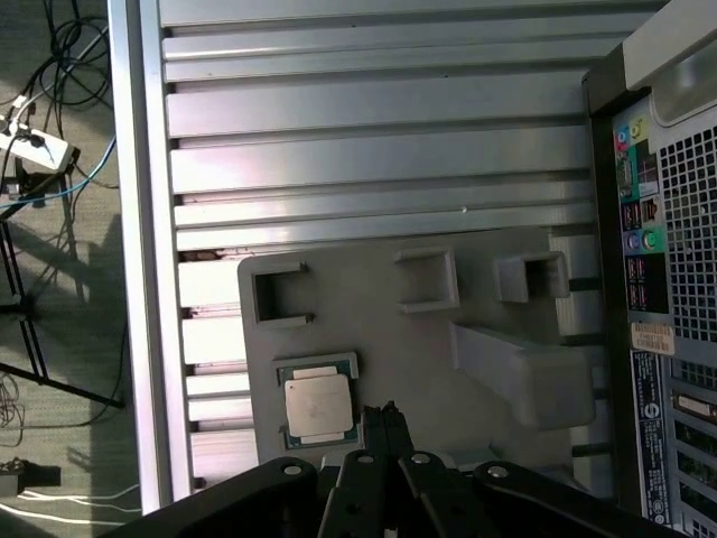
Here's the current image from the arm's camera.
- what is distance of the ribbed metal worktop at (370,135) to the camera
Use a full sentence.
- The z-distance from the camera to the ribbed metal worktop at (370,135) is 31.5 centimetres.
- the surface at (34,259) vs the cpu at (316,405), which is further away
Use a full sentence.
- Seen from the camera, of the surface at (34,259) and the cpu at (316,405) the further one is the surface at (34,259).
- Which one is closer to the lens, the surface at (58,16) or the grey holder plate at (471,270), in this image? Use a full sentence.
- Comparing the surface at (58,16) and the grey holder plate at (471,270), the smaller distance from the camera belongs to the grey holder plate at (471,270).
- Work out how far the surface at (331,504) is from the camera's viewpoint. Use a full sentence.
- Judging by eye, the surface at (331,504) is 9.0 centimetres from the camera.
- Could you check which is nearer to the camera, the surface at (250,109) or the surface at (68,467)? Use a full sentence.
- Looking at the surface at (250,109) and the surface at (68,467), the camera sits closer to the surface at (250,109).
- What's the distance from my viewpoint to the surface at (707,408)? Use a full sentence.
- The distance from the camera to the surface at (707,408) comes out to 25.8 centimetres.
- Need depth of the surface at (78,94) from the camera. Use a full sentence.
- The range from the camera to the surface at (78,94) is 114.9 centimetres.
